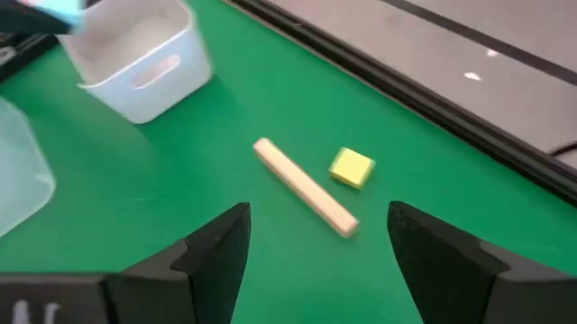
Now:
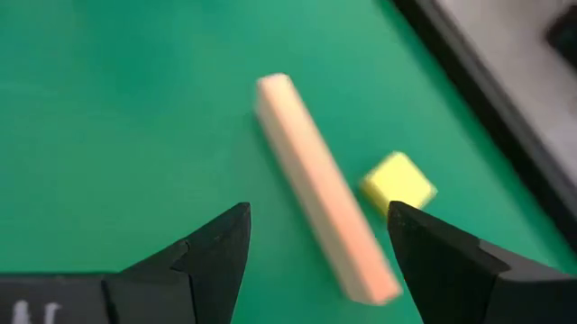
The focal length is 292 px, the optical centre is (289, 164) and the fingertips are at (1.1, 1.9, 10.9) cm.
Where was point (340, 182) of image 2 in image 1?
[312, 181]
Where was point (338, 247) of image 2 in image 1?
[320, 211]
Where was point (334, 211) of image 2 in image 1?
[309, 193]
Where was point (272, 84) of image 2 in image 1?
[258, 144]
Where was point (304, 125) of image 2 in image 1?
[279, 158]
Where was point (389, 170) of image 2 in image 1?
[340, 160]
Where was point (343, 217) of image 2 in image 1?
[318, 196]
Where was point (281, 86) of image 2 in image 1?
[263, 144]
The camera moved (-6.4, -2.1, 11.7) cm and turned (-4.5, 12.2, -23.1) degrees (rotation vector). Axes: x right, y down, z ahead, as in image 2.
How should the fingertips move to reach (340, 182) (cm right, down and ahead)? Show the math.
In image 1: (312, 181)
Lens distortion: small
With the camera's turn undone = (312, 181) rotated by (4.5, -12.2, 23.1) degrees = (247, 154)
Parallax in x = 247 - 340 = -93 px
Pixels from centre = 247 - 289 = -42 px
Depth = (focal length · move right - pixels from centre · move ahead) / parallax = (292 · (-6.4) - (-42) · 11.7) / (-93) = (-1868.8 - (-491.4)) / (-93) = -1377.4 / (-93) = 14.8 cm
Right of the camera = (x - centre x) · depth / focal length = (340 - 289) · 14.8 / 292 = 2.6 cm
Down from the camera = (y - centre y) · depth / focal length = (182 - 164) · 14.8 / 292 = 0.9 cm
Offset = (right, down, depth) - fingertips = (2.6, 0.9, 14.8) - (1.1, 1.9, 10.9) = (1.5, -1.0, 3.9) cm
If I closed now, would that point be between the fingertips? no
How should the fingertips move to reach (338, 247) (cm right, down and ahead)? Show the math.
In image 1: (320, 211)
Lens distortion: small
With the camera's turn undone = (320, 211) rotated by (4.5, -12.2, 23.1) degrees = (243, 184)
Parallax in x = 243 - 338 = -95 px
Pixels from centre = 243 - 289 = -46 px
Depth = (focal length · move right - pixels from centre · move ahead) / parallax = (292 · (-6.4) - (-46) · 11.7) / (-95) = (-1868.8 - (-538.2)) / (-95) = -1330.6 / (-95) = 14.0 cm
Right of the camera = (x - centre x) · depth / focal length = (338 - 289) · 14.0 / 292 = 2.3 cm
Down from the camera = (y - centre y) · depth / focal length = (247 - 164) · 14.0 / 292 = 4.0 cm
Offset = (right, down, depth) - fingertips = (2.3, 4.0, 14.0) - (1.1, 1.9, 10.9) = (1.2, 2.1, 3.1) cm
If I closed now, would that point be between the fingertips? no
